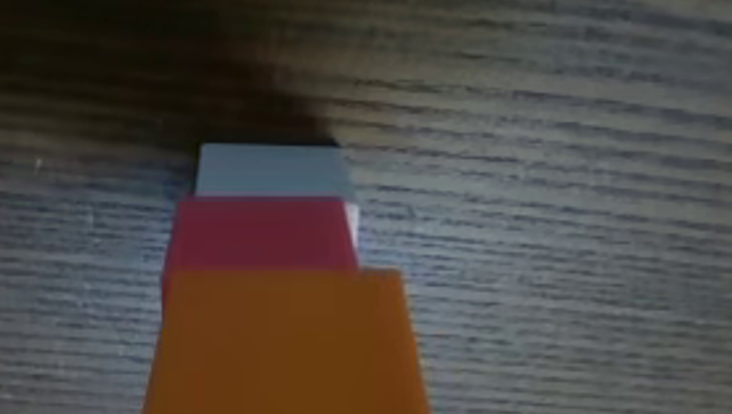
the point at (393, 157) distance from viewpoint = 160 mm.
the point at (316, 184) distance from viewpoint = 146 mm.
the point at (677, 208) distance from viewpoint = 173 mm.
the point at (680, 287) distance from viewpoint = 180 mm.
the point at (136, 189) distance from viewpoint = 155 mm.
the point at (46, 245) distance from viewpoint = 157 mm.
